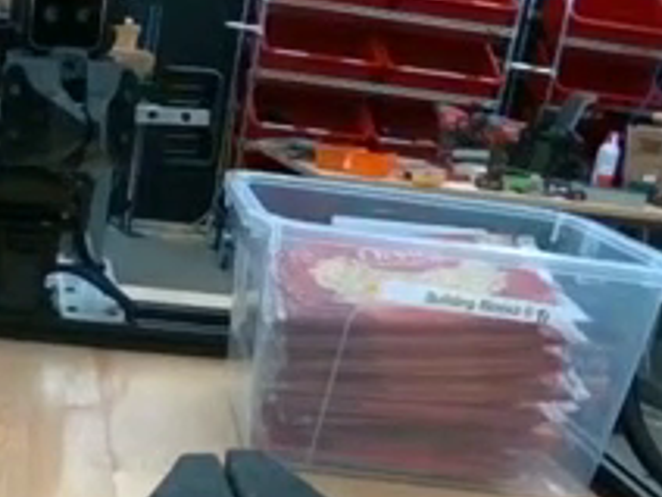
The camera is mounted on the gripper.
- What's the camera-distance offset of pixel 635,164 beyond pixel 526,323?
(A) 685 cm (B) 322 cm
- B
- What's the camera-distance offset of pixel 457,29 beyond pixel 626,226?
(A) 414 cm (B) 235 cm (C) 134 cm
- C
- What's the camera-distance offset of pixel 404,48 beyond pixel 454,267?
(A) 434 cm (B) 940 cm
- A
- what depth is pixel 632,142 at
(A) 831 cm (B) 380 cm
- B
